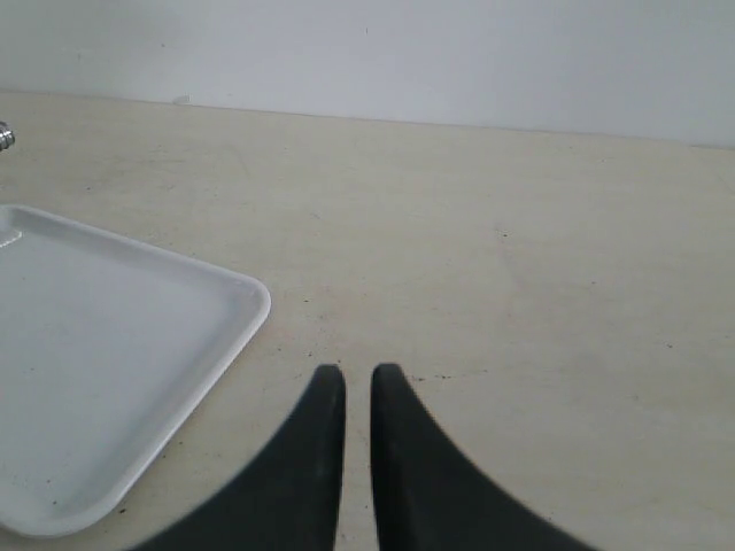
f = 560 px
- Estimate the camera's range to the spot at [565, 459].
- 31.3 centimetres
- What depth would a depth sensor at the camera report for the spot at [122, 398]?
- 32.6 centimetres
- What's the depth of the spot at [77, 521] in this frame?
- 26.2 centimetres
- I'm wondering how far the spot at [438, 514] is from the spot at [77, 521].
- 25.8 centimetres
